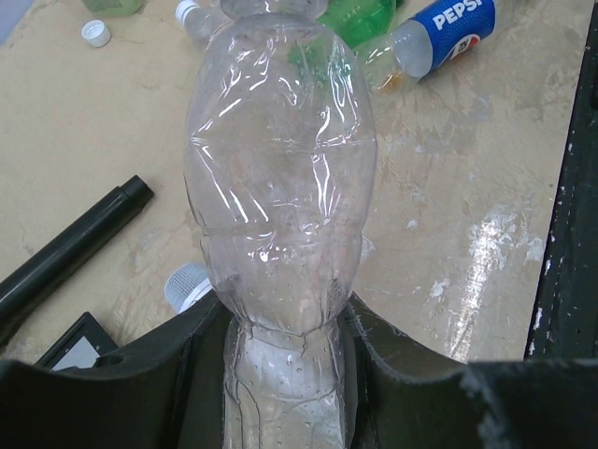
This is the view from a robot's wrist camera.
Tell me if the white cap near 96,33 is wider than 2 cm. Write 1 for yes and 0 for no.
1
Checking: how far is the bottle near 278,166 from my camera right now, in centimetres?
The bottle near 278,166 has a depth from the camera of 9.3 cm.
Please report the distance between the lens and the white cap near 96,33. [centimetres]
The depth of the white cap near 96,33 is 45.2 cm.
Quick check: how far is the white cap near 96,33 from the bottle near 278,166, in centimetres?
The distance from the white cap near 96,33 to the bottle near 278,166 is 49.6 cm.
